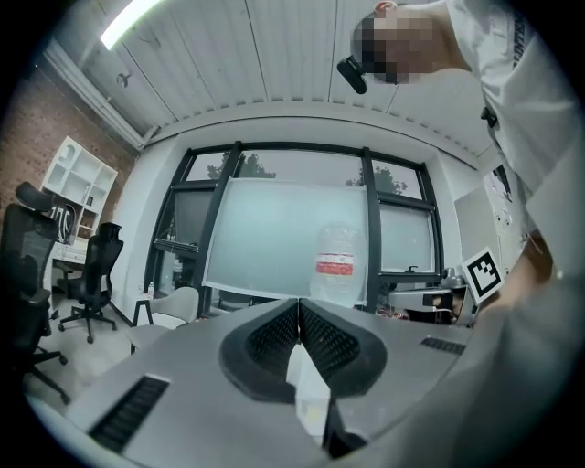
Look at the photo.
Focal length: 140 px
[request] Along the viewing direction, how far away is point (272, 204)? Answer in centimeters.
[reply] Approx. 141.8 cm.
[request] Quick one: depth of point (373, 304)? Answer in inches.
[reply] Approx. 42.4 in.
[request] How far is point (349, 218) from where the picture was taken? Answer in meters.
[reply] Approx. 1.336 m.
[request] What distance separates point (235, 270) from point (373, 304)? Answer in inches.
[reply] Approx. 53.1 in.
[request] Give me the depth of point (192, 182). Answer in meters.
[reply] Approx. 1.484 m.
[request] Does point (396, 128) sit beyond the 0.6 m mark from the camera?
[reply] Yes.
